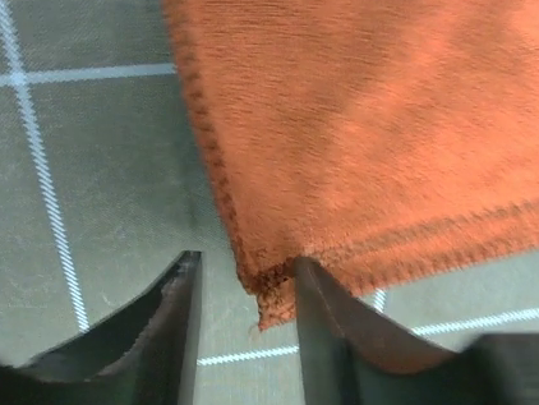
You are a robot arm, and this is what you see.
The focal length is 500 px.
1. how much further does the gripper need to advance to be level with the rust-brown cloth located at column 424, row 83
Measure in mm. Answer in JSON.
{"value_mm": 34}
2. How far left or right should I steer the arm to line up with the rust-brown cloth located at column 424, row 83? Measure in mm. Answer in JSON. Count left as positive.
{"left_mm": -50}
